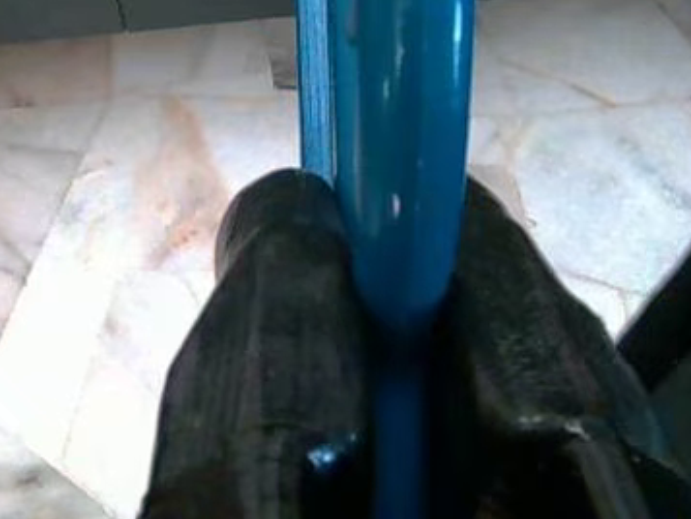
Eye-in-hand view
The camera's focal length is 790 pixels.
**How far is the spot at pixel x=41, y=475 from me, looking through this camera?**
I'd say 31.3 inches.

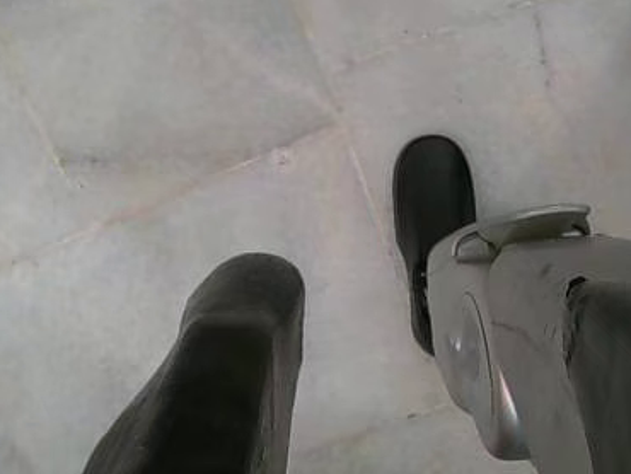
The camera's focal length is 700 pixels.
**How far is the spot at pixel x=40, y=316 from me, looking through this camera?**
I'd say 26.2 inches.

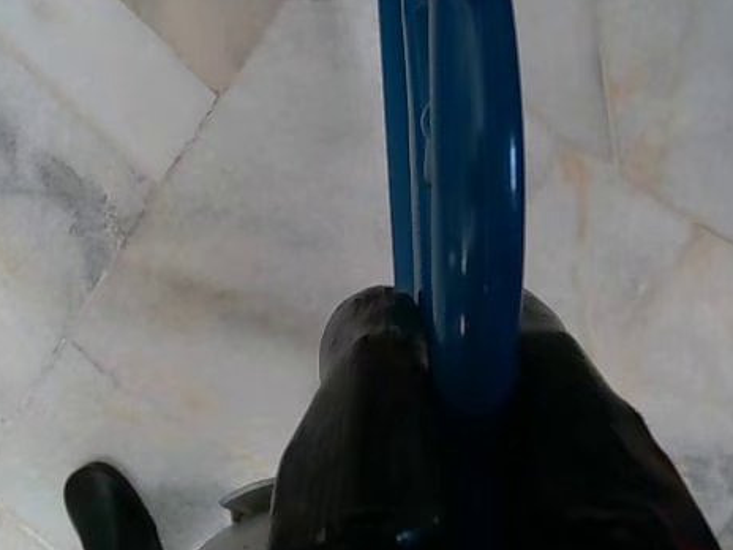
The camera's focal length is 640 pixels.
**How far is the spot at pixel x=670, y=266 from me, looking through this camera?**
I'd say 25.5 inches.

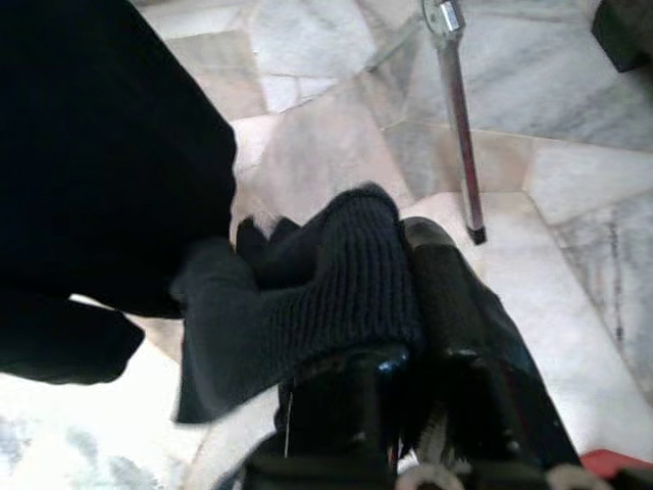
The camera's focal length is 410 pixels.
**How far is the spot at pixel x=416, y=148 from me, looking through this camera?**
I'd say 32.4 inches.

